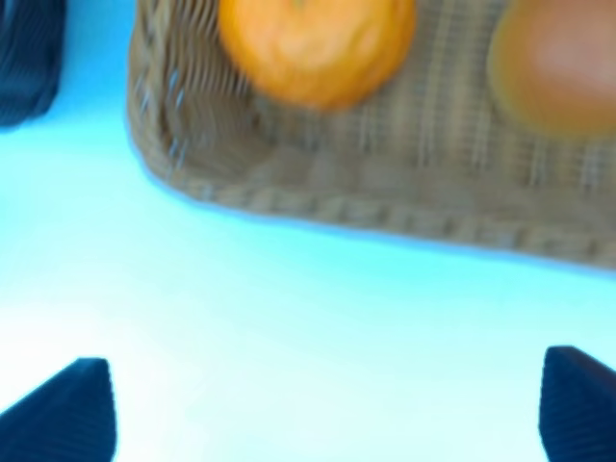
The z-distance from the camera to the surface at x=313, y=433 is 278 mm.
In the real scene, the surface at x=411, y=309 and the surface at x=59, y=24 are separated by 212 mm, point to point.
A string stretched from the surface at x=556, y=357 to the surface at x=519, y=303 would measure 168 mm.
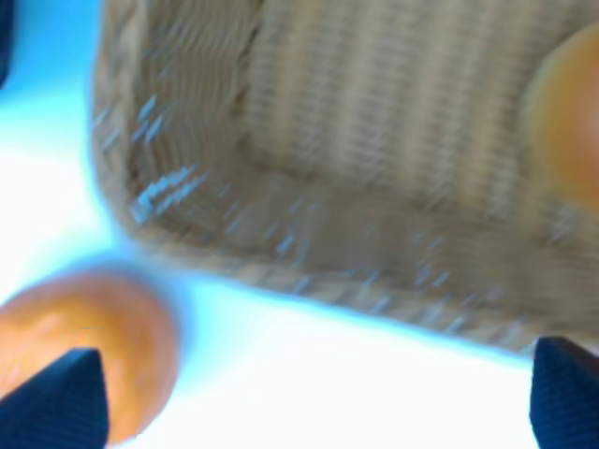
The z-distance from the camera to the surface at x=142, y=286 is 244 mm.
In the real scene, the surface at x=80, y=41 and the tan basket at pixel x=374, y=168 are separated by 129 mm, point to point.
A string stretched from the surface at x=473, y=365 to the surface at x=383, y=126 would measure 111 mm.
